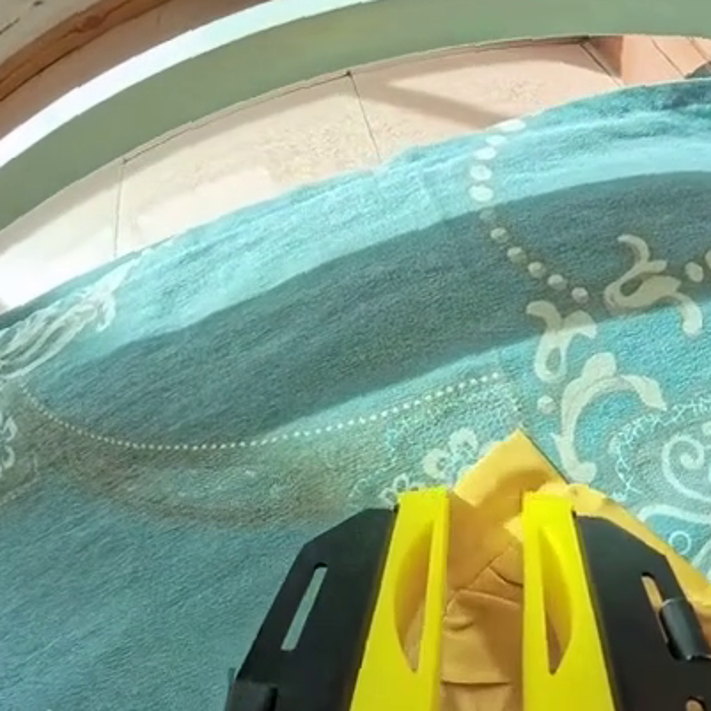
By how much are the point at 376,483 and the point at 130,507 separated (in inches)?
4.09

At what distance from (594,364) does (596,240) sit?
0.185 feet

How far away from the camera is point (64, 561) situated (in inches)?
7.45

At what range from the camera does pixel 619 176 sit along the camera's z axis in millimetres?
202

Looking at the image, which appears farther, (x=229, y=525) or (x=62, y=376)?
(x=62, y=376)

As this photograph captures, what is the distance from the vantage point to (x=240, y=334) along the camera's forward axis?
211mm

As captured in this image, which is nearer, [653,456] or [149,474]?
[653,456]

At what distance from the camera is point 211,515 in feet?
0.596

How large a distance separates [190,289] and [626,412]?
0.192 metres

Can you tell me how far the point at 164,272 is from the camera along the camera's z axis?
0.243 m

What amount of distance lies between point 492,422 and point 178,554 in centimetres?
12.9

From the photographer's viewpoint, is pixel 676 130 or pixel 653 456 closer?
pixel 653 456

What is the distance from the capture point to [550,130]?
0.223 m

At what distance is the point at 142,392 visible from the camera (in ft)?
0.695

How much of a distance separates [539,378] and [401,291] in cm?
6.4

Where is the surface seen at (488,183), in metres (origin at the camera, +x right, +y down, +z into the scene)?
(0.054, -0.078, 0.214)

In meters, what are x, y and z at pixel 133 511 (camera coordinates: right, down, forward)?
(-0.093, 0.057, 0.190)

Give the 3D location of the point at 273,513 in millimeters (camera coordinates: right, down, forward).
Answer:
(-31, 56, 176)

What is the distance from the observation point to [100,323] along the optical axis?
0.238 m

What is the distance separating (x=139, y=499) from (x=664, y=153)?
279 millimetres

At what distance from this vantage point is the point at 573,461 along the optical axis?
159 millimetres
